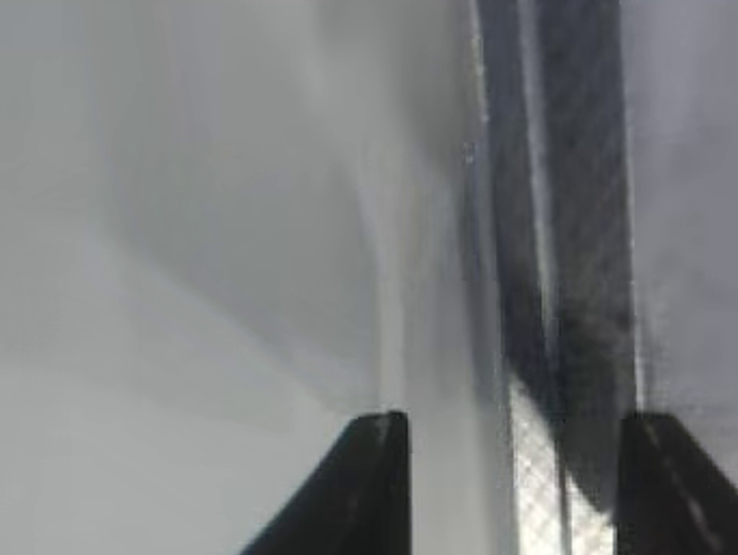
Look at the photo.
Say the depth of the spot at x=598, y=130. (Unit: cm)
Somewhere near 12 cm.
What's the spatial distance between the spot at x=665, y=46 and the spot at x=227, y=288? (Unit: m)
Straight line: 0.06 m.
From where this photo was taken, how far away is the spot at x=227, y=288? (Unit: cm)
Somewhere near 13 cm.
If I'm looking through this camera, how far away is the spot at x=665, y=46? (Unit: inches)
It's 5 in away.
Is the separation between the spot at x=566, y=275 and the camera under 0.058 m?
no
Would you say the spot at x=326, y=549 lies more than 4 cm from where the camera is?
yes
